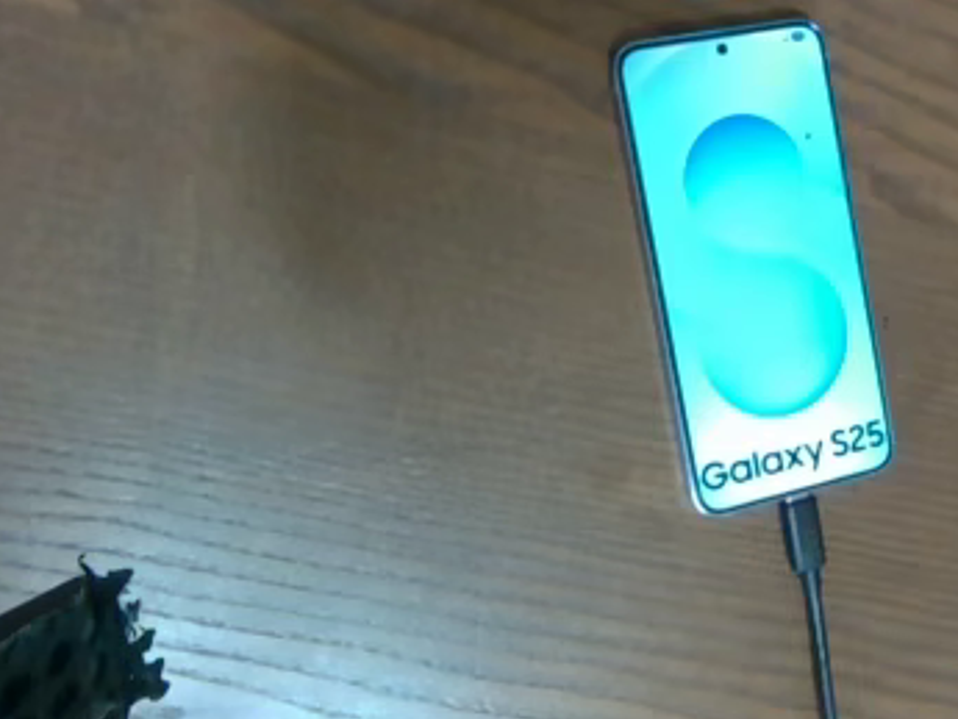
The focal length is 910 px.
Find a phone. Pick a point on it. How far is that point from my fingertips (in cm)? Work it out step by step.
Where the fingertips would meet: at (562, 639), depth: about 9.5 cm
Phone: at (726, 95), depth: about 27.4 cm
Forward = object depth - fingertip depth = 27.4 - 9.5 = 17.9 cm
Right of the fingertips: about 4.8 cm
Down from the fingertips: about -10.2 cm
Straight-line distance = sqrt(forward^2 + right^2 + down^2) = sqrt(17.9^2 + 4.8^2 + (-10.2)^2) = 21.2 cm
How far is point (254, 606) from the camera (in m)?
0.251
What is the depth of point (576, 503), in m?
0.274
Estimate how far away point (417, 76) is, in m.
0.259
